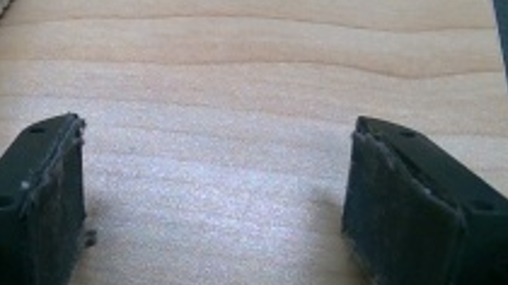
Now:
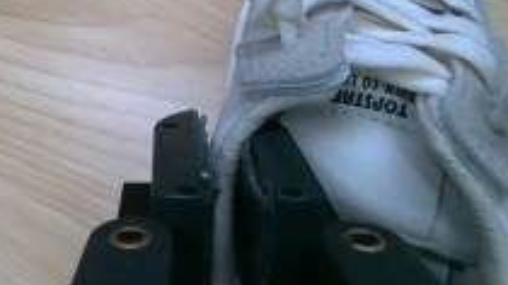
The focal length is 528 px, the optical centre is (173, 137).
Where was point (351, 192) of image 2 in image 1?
out of view
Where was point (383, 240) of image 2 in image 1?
on the gripper
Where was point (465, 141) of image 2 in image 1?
out of view
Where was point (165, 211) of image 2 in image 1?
on the gripper
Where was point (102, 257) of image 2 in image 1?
on the gripper
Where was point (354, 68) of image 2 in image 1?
out of view
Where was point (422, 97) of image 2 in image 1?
out of view
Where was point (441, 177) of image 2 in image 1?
out of view
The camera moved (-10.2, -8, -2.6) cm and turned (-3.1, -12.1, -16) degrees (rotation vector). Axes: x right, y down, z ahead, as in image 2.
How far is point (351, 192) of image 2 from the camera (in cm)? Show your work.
Same point in image 1: out of view, so can't triangulate
Estimated depth ≈ 9.5 cm
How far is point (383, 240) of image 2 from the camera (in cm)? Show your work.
Same point in image 1: it moves with the camera, so can't triangulate
Estimated depth ≈ 7.2 cm
